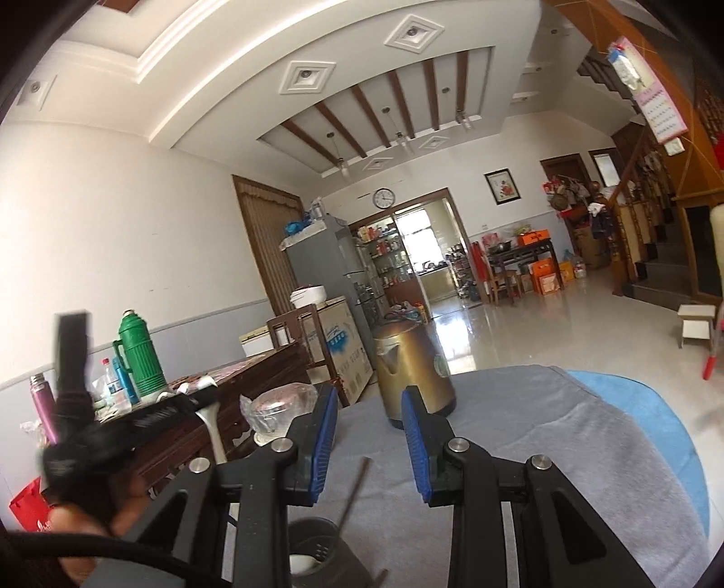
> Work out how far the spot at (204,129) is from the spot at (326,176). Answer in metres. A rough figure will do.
approx. 2.21 metres
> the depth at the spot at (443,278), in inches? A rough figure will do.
approx. 175 inches
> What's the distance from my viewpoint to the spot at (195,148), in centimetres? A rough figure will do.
approx. 175 centimetres
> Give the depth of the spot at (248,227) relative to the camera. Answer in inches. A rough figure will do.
approx. 97 inches
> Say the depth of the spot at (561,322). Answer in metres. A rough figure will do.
approx. 2.03 metres
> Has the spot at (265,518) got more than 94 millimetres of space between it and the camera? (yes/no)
no
